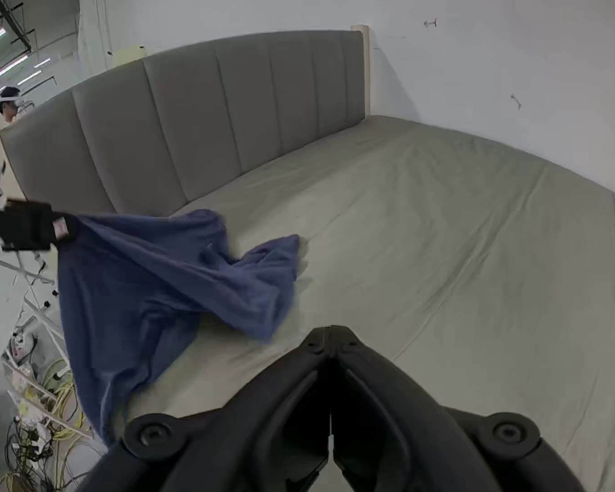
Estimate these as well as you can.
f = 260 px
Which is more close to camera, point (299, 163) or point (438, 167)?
Point (438, 167).

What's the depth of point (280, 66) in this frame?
Around 0.584 m.

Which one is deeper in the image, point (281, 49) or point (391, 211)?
Point (281, 49).

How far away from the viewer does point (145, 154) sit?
Around 0.459 m.

